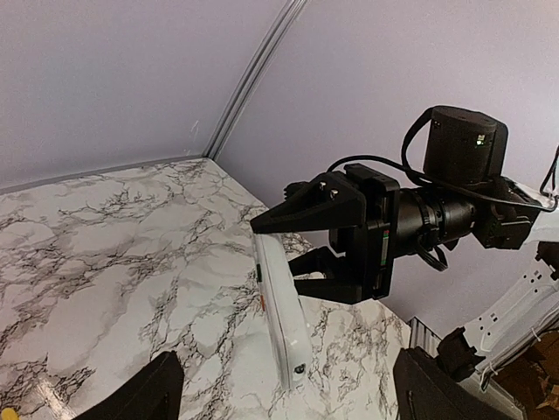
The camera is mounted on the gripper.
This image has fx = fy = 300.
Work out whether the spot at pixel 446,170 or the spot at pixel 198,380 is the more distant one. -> spot at pixel 198,380
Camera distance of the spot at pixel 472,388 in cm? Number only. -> 55.7
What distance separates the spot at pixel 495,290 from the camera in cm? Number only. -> 58.3
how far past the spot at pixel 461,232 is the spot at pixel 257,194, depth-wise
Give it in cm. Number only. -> 57.5
